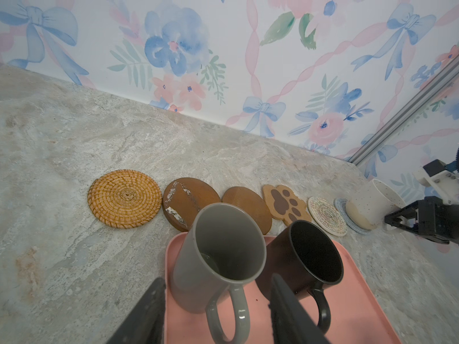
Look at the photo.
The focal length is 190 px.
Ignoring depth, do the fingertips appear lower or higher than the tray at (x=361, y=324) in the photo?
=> The fingertips are higher in the photo.
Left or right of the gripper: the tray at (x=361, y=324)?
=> The tray at (x=361, y=324)? right.
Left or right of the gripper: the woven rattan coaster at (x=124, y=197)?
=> The woven rattan coaster at (x=124, y=197)? left.
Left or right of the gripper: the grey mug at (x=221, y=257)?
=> The grey mug at (x=221, y=257)? right.
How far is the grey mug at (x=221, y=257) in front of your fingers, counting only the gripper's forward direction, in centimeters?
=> 13.4 cm.
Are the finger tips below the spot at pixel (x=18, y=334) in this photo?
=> No.
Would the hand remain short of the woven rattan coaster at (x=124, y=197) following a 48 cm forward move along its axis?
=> No.
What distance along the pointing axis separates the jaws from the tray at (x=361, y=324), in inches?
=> 4.7 in or so.
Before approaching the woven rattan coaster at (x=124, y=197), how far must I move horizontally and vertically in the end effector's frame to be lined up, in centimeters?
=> The gripper should go 13.8 cm left and 7.6 cm down.
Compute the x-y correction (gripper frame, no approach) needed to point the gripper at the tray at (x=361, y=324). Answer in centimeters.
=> The alignment correction needed for the tray at (x=361, y=324) in the end effector's frame is 24.5 cm right and 25.9 cm down.
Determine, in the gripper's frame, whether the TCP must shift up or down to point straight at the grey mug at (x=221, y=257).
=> To aim directly at the grey mug at (x=221, y=257), the end effector must shift, in its own frame, down.
